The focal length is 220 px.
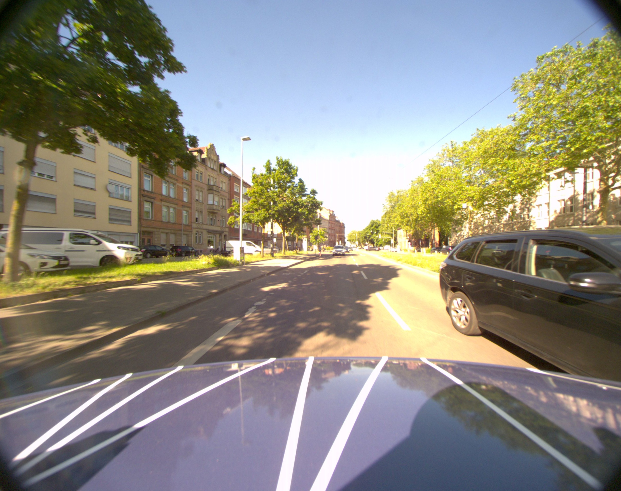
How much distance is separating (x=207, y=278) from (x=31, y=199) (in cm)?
1913

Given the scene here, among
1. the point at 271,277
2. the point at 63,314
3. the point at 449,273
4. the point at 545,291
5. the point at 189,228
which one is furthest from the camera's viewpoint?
the point at 189,228

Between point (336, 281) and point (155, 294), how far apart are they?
23.4 ft

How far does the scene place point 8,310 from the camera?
4.68 metres

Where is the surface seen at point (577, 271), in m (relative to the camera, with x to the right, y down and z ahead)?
(3.62, 0.33, 2.97)

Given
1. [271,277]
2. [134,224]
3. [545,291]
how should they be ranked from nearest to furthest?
[545,291], [271,277], [134,224]

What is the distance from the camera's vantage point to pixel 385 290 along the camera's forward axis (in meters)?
8.39

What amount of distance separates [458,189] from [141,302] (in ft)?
109

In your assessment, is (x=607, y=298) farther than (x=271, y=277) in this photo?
No

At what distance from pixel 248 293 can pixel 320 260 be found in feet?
65.8

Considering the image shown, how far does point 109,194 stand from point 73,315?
24.8 m

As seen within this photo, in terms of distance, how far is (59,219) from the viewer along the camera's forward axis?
18.6 meters

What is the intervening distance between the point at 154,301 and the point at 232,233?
137 ft

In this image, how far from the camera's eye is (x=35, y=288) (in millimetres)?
5749

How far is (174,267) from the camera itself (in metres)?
11.6

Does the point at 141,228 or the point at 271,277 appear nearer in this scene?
the point at 271,277

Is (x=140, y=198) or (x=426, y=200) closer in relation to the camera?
(x=140, y=198)

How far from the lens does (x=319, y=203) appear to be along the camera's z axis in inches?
1051

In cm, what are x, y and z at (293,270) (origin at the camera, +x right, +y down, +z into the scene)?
(-130, 155, 1521)

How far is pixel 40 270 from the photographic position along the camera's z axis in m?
7.62

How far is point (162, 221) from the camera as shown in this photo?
2922 centimetres

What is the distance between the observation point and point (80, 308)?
5.23 metres

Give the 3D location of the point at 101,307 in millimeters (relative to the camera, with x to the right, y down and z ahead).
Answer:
(-5209, 1476, 5417)
